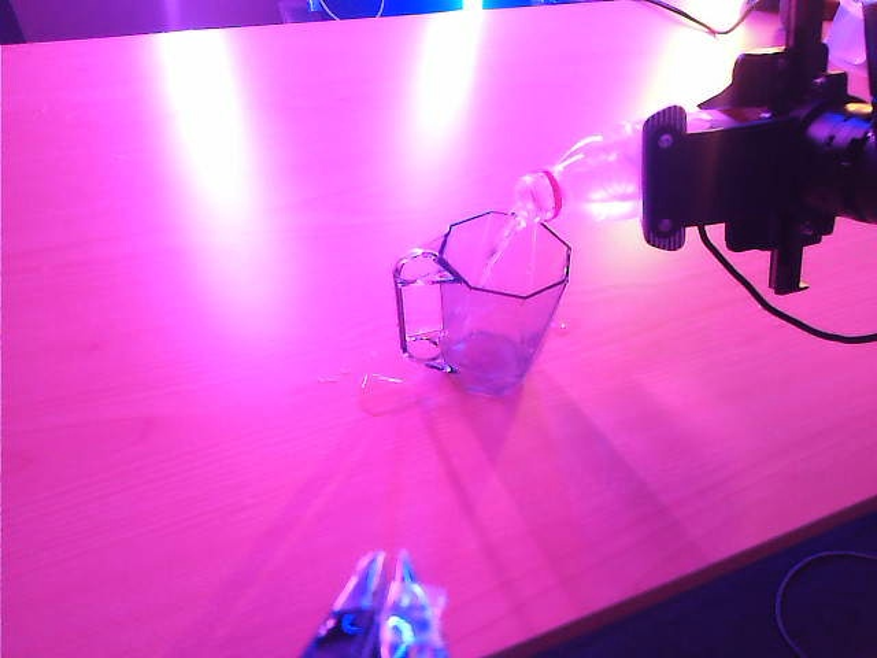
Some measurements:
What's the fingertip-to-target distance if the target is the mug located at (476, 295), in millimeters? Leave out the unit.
268
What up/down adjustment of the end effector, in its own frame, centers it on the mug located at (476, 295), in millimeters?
75 down
